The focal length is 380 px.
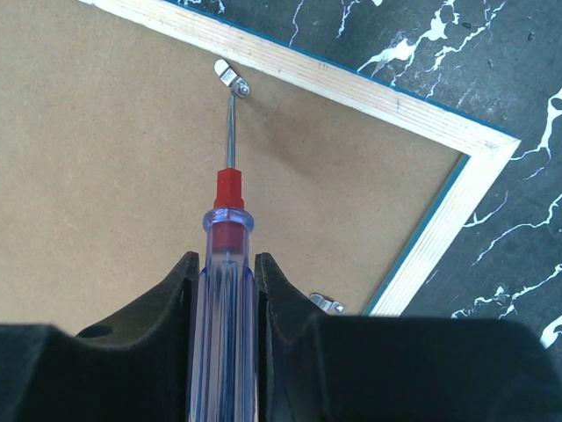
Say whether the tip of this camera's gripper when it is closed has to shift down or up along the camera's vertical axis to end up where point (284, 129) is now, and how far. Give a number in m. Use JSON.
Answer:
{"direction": "up", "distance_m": 0.062}

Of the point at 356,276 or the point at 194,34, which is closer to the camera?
the point at 194,34

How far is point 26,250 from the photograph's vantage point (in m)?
0.265

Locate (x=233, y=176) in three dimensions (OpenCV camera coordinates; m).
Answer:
(-0.020, -0.014, 0.155)

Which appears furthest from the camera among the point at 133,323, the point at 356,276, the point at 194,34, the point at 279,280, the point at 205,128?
the point at 356,276

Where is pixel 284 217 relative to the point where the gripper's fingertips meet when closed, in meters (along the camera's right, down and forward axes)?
(0.023, -0.015, 0.073)

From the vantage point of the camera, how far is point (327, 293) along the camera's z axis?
0.237 meters

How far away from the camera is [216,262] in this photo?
0.438 ft

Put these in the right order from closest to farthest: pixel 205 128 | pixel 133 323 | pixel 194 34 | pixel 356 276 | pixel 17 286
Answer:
pixel 133 323 < pixel 194 34 < pixel 205 128 < pixel 356 276 < pixel 17 286

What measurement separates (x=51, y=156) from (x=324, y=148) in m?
0.171

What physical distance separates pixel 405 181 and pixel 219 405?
0.476 ft

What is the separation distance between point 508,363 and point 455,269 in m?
0.212

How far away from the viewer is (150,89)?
204 millimetres

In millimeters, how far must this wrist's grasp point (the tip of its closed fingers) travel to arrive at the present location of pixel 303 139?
85

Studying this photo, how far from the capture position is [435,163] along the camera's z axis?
0.645ft

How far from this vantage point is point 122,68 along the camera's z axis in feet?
0.662

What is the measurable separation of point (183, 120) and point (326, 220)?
0.097m

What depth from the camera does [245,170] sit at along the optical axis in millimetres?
214

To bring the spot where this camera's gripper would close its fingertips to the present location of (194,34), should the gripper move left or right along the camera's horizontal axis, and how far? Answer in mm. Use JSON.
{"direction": "left", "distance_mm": 21}

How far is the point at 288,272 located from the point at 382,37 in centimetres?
13.8

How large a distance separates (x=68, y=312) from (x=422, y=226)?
263mm

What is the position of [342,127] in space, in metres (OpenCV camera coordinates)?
(0.030, -0.042, 0.197)

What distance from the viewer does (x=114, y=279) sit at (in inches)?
10.27

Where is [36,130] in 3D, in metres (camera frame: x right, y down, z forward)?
(-0.153, -0.050, 0.225)

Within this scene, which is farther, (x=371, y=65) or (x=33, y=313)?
(x=33, y=313)

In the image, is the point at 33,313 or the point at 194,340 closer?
the point at 194,340

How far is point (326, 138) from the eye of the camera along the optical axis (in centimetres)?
20.0
